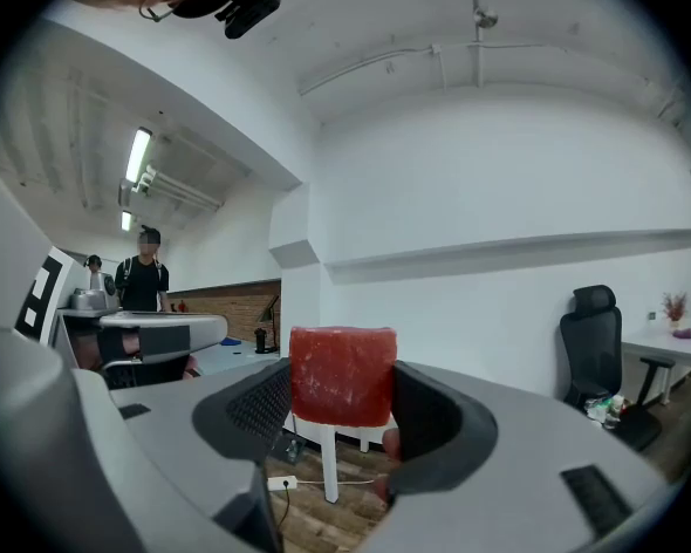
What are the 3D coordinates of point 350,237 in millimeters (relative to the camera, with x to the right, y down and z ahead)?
(37, -277, 1229)

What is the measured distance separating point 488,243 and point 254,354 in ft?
6.134

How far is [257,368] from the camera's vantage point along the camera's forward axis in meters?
0.091

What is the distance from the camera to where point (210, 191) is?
2.393 meters

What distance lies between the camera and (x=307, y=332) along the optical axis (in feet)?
0.349

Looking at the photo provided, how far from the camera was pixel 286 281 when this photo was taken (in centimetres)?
141.6

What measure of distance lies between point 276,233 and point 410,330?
1.211 m

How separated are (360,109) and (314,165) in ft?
2.726

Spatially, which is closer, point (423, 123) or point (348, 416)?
point (348, 416)

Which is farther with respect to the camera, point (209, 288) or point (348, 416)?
point (209, 288)

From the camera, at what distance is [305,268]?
4.403 feet

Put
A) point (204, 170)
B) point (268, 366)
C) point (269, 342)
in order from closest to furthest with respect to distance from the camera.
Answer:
1. point (268, 366)
2. point (269, 342)
3. point (204, 170)

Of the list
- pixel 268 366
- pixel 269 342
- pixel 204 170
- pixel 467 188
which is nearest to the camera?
pixel 268 366

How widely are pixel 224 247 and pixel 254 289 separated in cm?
84.3

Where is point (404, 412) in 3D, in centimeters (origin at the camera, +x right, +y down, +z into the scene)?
(3.3, 7.8, 8.4)

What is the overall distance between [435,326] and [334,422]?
112.0cm

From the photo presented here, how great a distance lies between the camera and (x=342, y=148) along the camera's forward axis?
4.598 feet

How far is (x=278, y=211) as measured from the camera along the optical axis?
136.8 cm

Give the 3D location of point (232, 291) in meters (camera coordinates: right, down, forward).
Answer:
(-1.464, 0.195, 2.077)

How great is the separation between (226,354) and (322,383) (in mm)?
1617

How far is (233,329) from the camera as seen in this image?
1.965 metres

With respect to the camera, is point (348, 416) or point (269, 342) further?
point (269, 342)

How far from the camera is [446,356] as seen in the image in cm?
96.8
